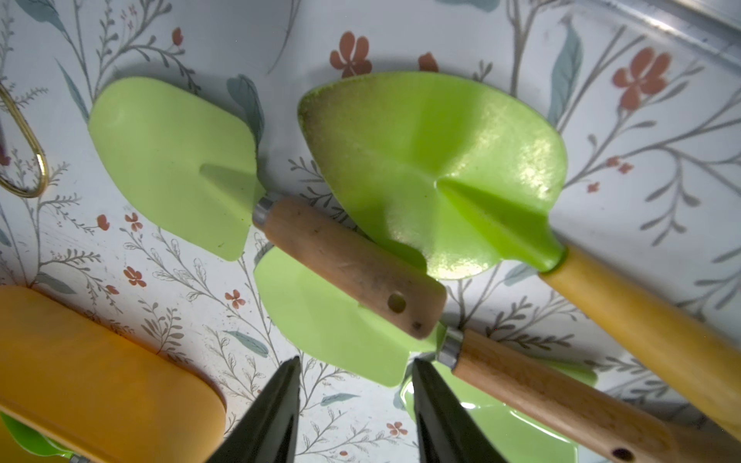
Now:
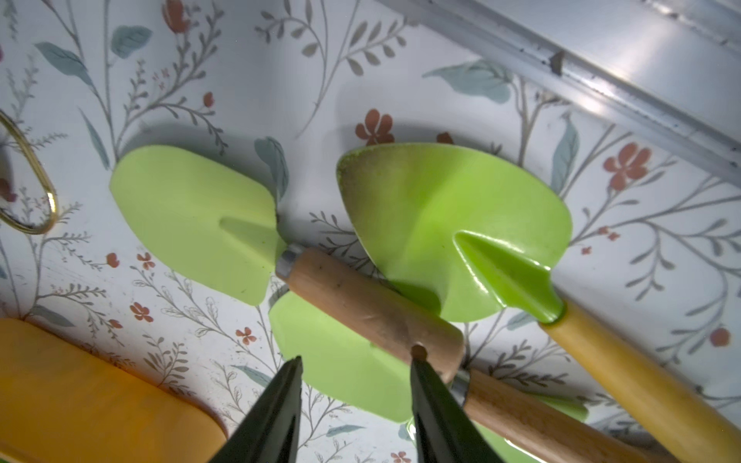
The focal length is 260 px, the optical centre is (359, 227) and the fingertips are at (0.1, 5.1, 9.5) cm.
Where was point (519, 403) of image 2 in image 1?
[517, 362]
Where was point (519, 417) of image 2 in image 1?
[516, 377]
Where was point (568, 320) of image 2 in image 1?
[570, 265]
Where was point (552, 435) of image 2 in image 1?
[552, 395]
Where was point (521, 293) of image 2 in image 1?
[515, 241]
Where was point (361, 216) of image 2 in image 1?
[330, 165]
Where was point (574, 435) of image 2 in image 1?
[577, 396]
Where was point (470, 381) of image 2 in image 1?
[463, 340]
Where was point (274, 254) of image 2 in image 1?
[252, 201]
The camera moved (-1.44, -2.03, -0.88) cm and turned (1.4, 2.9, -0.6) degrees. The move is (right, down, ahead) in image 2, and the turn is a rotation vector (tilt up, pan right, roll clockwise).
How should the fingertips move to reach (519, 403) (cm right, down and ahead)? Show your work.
In image 1: (517, 362)
Lens distortion: small, but non-square pixels can throw off triangulation
Depth ≈ 13.0 cm
Right of the camera ≈ 8.0 cm
Down from the camera ≈ 8.2 cm
Offset = (right, down, depth) − fingertips = (8.0, 8.2, 13.0) − (0.1, 5.1, 9.5) = (7.9, 3.1, 3.5) cm
Would closing now pinch that exact spot? no
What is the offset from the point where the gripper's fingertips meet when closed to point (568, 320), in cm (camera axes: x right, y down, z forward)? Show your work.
In image 1: (570, 265)
Lens distortion: small
Without the rotation = (570, 265) rotated by (-1.4, -2.9, 0.6) degrees = (549, 272)
Parallax in y = 272 − 320 = -48 px
Pixels from centre = 272 − 227 = 45 px
Depth = (focal length × move down − pixels from centre × move ahead) / parallax = (260 × (-2.03) − 45 × (-0.88)) / (-48) = (-527.8 − (-39.6)) / (-48) = -488.2 / (-48) = 10.2 cm
Right of the camera ≈ 8.3 cm
Down from the camera ≈ 3.4 cm
Offset = (right, down, depth) − fingertips = (8.3, 3.4, 10.2) − (0.1, 5.1, 9.5) = (8.2, -1.7, 0.7) cm
Would closing now pinch that exact spot? no
